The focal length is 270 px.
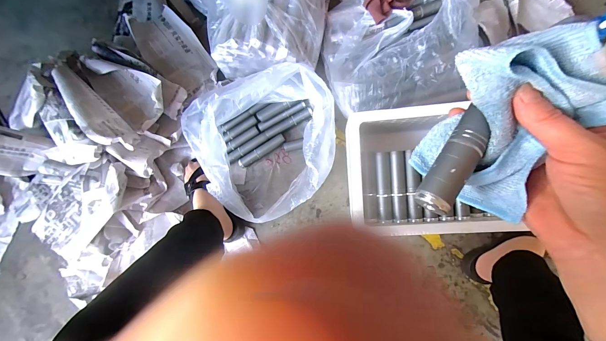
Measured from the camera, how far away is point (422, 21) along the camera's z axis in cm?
62.0

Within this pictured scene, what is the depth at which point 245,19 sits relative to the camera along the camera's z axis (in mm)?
602

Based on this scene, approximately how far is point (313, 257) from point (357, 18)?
22.81 inches

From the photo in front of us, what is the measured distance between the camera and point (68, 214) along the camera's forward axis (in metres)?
0.609

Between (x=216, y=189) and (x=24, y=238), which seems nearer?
(x=216, y=189)

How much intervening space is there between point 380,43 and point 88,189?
753 mm

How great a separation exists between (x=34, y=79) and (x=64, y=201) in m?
0.291

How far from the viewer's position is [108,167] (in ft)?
1.987

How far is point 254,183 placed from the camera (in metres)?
0.681

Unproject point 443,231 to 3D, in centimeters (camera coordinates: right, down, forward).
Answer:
(24.9, 10.9, 47.7)

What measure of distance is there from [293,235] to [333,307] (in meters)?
0.186

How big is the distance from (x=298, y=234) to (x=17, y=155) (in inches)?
29.90

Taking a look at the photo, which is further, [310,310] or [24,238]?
[24,238]

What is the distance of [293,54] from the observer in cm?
61.4

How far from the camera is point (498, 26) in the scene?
56.3 cm

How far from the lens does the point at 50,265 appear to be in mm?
685

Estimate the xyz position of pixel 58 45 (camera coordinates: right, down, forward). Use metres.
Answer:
(-0.807, -0.413, 0.874)

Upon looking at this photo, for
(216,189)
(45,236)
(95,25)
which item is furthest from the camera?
(95,25)

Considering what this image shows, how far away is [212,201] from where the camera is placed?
596 millimetres

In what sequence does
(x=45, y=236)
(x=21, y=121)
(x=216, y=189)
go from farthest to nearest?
(x=21, y=121)
(x=45, y=236)
(x=216, y=189)

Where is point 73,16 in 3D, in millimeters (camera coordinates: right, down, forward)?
(-778, -519, 896)

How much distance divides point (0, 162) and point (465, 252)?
1.135 m
